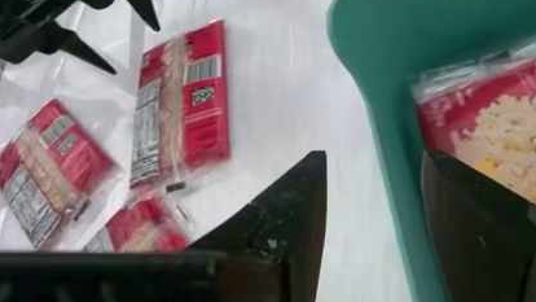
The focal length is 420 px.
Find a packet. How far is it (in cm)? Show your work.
Location: (52, 165)
Opposite edges: (12, 212), (88, 136)
Span in the image = √((88 - 12)² + (212 - 136)²) = 107 px
Real span ≈ 11.1 cm
Distance from the camera = focal length × real span / span in the image = 420 × 11.1 / 107 = 43.6 cm
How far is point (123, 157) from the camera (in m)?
0.418
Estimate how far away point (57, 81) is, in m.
0.525
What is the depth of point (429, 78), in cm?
28.3
